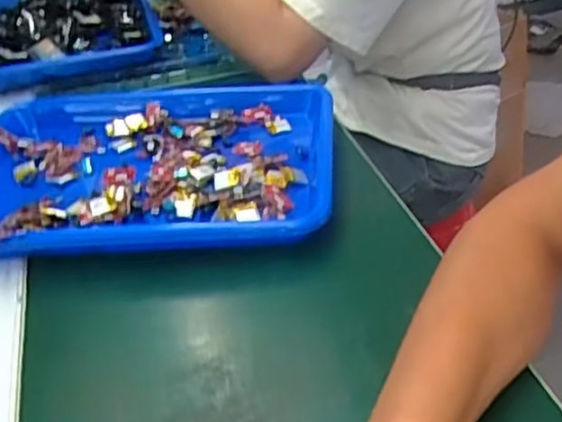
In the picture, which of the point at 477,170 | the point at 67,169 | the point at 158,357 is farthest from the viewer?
the point at 477,170

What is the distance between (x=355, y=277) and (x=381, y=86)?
51.9cm

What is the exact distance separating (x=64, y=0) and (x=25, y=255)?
0.59 metres

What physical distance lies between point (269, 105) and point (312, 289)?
25.5cm

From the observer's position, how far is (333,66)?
111.8 cm

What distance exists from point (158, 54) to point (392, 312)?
523mm

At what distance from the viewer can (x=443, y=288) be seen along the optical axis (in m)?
0.40

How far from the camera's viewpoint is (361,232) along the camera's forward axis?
0.55m

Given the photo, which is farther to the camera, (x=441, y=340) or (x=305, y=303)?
(x=305, y=303)

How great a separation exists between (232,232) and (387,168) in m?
0.45

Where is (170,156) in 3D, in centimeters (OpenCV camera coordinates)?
(-9.8, -4.9, 63.3)

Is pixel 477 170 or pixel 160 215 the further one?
pixel 477 170

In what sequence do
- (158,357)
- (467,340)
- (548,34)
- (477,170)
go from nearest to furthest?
(467,340)
(158,357)
(477,170)
(548,34)

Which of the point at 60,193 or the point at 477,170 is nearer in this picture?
the point at 60,193

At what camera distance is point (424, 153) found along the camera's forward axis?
0.94 metres

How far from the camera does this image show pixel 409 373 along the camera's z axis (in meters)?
0.36

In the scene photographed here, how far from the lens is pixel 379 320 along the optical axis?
1.536 ft

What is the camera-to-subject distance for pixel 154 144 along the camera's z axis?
25.79 inches

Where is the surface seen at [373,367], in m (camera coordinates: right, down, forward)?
(0.058, 0.098, 0.434)

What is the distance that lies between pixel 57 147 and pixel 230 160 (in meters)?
0.17

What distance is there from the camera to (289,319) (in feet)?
1.58

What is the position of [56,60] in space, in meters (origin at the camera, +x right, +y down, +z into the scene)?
(-0.256, -0.172, 0.822)

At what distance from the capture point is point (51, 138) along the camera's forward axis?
2.336ft
